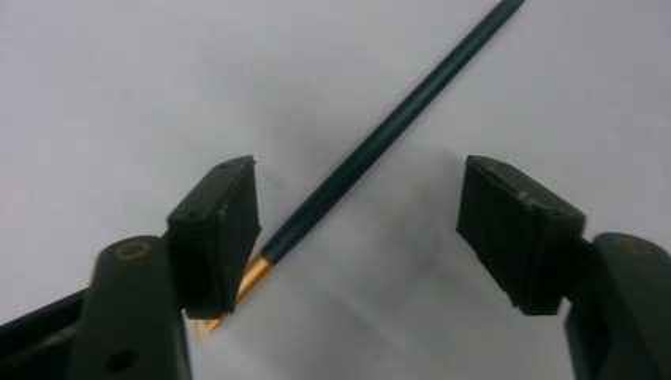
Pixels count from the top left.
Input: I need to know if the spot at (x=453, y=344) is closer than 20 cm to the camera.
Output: yes
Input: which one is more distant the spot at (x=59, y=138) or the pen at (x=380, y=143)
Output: the spot at (x=59, y=138)
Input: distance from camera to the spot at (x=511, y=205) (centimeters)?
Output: around 7.4 cm
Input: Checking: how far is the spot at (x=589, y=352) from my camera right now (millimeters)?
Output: around 61 mm
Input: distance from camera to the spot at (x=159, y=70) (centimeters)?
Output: around 12.1 cm
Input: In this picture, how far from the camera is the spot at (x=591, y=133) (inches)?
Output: around 4.1 in
